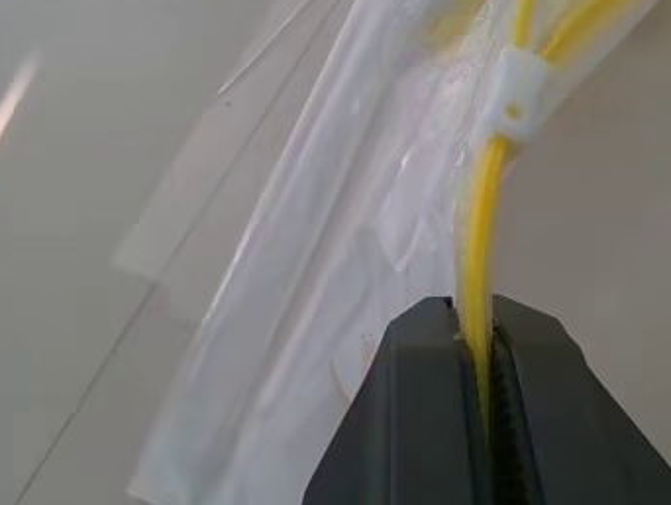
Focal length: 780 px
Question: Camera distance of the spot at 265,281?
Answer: I'd say 21.2cm.

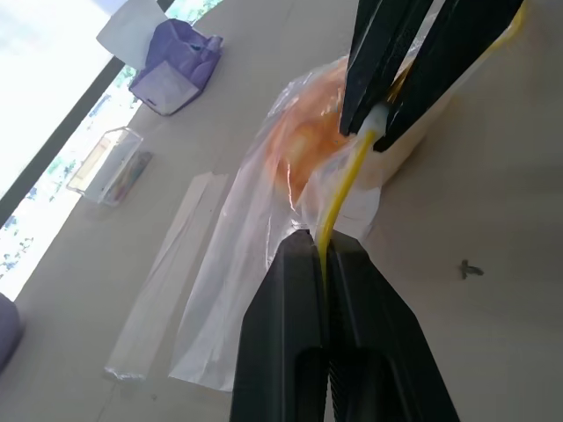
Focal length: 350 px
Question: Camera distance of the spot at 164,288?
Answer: I'd say 25.5cm.

